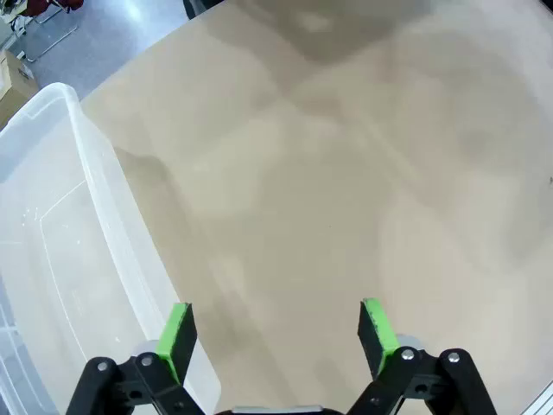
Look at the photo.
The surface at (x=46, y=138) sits 25.2 centimeters from the camera.
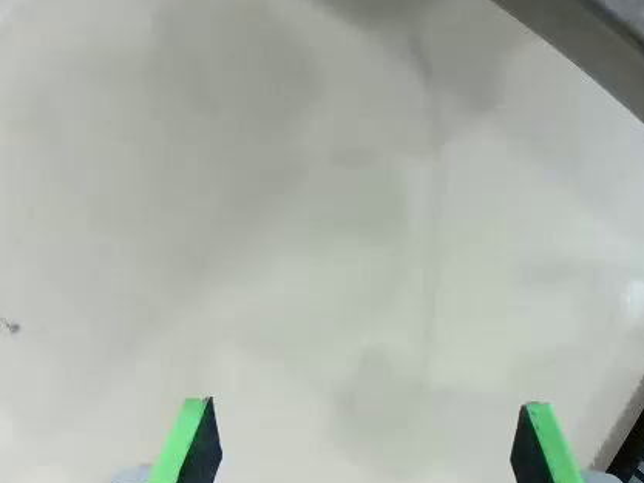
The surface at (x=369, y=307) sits 26.7 centimeters from the camera.
